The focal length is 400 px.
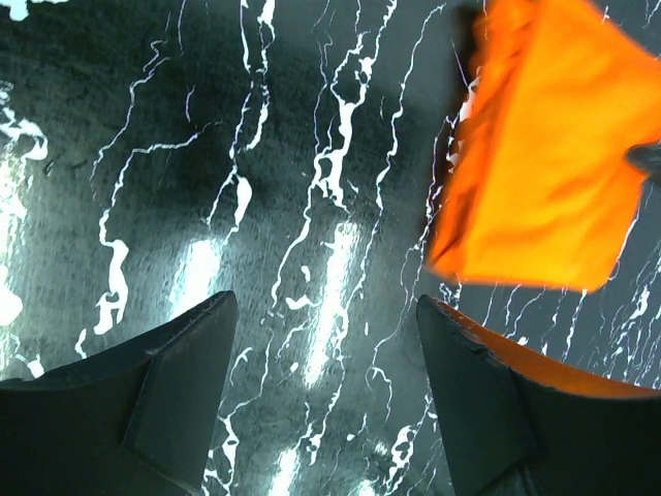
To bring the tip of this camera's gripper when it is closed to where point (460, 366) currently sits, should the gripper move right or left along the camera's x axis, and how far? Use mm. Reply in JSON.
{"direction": "right", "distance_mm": 35}

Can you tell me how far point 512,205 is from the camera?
296 millimetres

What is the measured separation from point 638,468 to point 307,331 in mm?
234

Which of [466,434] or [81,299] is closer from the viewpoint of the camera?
[466,434]

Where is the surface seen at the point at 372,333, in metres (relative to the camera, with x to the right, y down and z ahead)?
(0.030, 0.061, 0.301)

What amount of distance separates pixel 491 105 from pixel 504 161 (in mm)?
39

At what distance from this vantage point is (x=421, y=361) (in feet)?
1.094

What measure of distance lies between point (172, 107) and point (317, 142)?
0.268ft

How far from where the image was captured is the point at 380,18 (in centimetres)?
23.6

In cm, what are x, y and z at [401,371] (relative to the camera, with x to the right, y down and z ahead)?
(5.6, 9.7, 32.5)

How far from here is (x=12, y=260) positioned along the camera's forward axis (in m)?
0.189

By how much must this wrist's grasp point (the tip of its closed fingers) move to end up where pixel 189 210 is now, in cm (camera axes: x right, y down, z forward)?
(-7.6, -4.2, 6.9)

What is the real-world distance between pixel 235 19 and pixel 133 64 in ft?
0.183

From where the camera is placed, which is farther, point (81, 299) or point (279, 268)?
point (279, 268)

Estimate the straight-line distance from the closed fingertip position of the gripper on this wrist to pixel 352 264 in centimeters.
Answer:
12.8

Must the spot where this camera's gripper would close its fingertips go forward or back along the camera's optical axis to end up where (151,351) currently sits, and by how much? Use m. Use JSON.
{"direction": "back", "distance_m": 0.062}

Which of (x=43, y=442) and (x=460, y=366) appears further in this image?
(x=460, y=366)

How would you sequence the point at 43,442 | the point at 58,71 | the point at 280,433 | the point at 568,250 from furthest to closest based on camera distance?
the point at 568,250 > the point at 280,433 > the point at 58,71 > the point at 43,442

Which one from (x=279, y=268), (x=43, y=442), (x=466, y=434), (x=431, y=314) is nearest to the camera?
(x=43, y=442)

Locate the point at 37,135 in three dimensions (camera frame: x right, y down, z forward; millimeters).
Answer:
(-133, -53, 180)

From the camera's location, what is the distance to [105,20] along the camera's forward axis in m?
0.180

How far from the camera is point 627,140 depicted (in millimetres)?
340

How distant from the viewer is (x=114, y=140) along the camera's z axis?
7.63 inches

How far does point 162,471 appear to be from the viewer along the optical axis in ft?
0.283

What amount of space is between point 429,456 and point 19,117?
392 mm

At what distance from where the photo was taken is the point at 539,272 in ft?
1.069

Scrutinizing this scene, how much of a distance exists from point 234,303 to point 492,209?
210 mm
